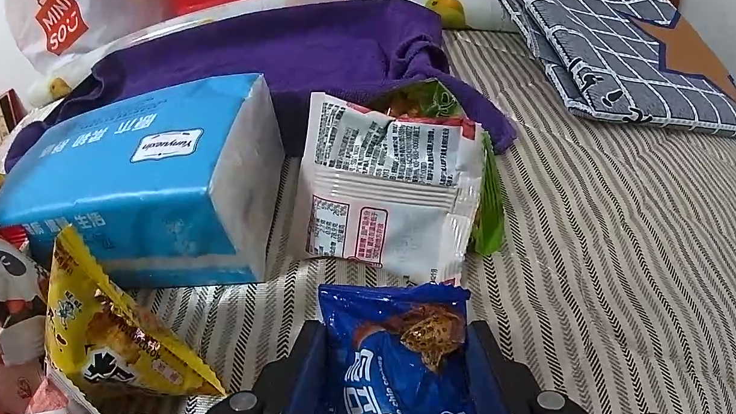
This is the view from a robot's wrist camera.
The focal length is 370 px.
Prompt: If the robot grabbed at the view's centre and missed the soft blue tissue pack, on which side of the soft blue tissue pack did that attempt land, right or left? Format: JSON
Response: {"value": "right"}

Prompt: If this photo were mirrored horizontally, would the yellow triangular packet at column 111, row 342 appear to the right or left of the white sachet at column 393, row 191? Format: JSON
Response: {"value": "right"}

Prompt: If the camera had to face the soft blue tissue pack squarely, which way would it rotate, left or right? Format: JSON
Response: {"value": "left"}

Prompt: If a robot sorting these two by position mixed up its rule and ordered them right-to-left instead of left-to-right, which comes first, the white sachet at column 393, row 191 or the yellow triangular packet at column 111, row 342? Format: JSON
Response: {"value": "the white sachet"}

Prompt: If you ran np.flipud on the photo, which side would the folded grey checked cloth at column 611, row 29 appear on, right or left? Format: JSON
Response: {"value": "right"}

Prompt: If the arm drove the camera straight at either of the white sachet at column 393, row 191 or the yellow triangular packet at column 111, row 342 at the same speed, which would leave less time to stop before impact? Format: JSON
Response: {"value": "the yellow triangular packet"}

